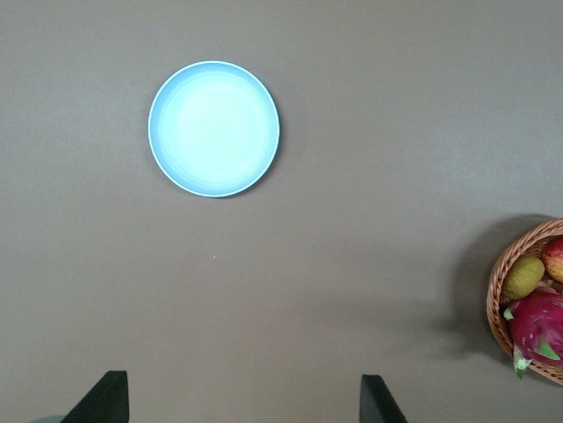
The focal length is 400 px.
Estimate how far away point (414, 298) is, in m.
0.650
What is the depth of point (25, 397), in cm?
69.5
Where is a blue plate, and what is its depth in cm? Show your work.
Location: (212, 116)
Opposite edges: (213, 61), (213, 196)
Apparent size = 196 - 61 = 135 px
Physical size ≈ 19.8 cm
Distance = focal length · physical size / apparent size = 400 · 19.8 / 135 = 58.7 cm
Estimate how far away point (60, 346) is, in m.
0.677
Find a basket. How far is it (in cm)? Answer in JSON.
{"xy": [532, 243], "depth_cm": 56.5}
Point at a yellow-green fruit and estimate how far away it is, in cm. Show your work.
Location: (524, 275)
Opposite edges: (510, 299), (535, 257)
Apparent size = √((535 - 510)² + (299 - 257)²) = 49 px
Physical size ≈ 7.1 cm
Distance = focal length · physical size / apparent size = 400 · 7.1 / 49 = 58.0 cm
